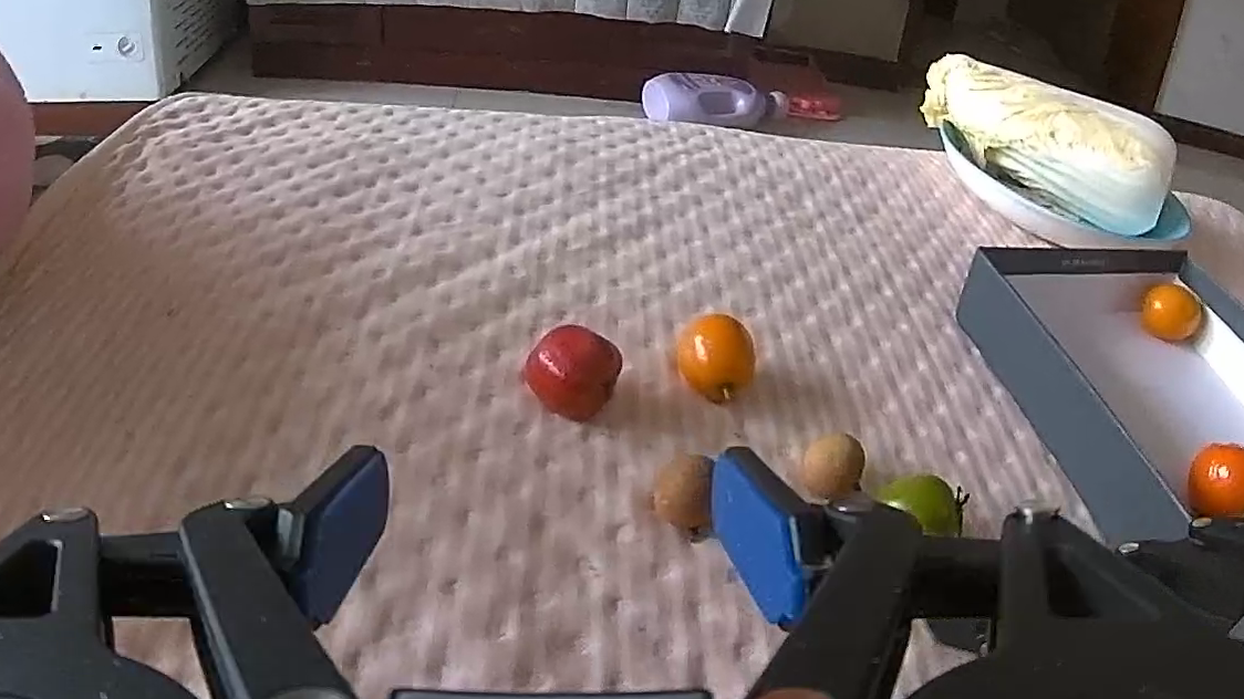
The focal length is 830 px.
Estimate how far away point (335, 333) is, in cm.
34.4
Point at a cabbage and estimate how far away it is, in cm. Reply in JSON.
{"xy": [1098, 164], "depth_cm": 46.0}
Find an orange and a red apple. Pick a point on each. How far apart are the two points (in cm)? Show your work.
Orange: at (717, 358), depth ≈ 31.9 cm
Red apple: at (569, 368), depth ≈ 30.3 cm
Difference in the image plane ≈ 5.8 cm
Depth difference = 31.9 − 30.3 = 1.6 cm
Total distance = √(difference in the image plane² + depth difference²) = √(5.8² + 1.6²) = 6.0 cm
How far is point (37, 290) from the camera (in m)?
0.343
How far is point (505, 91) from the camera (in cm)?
182.8
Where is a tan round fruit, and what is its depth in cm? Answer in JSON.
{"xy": [833, 463], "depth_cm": 27.8}
